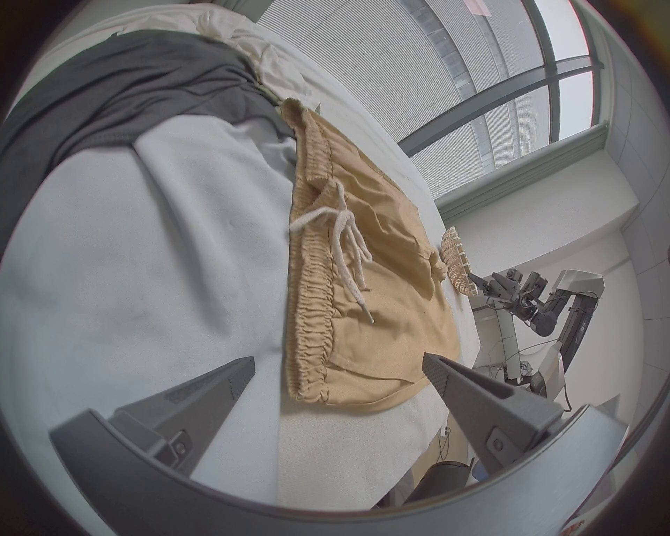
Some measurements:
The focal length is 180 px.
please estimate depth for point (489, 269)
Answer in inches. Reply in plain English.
Close to 61.1 inches.
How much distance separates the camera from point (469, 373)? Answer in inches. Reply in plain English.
Approximately 2.4 inches.
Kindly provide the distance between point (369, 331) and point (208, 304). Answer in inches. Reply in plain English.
5.4 inches or so.
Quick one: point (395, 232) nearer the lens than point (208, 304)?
No
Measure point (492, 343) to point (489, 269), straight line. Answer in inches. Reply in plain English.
The distance is about 43.5 inches.
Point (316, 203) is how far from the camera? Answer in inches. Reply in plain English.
6.0 inches.
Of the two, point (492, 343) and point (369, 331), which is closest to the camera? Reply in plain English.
Point (369, 331) is closest.
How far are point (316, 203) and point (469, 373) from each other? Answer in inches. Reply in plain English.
It's about 6.2 inches.
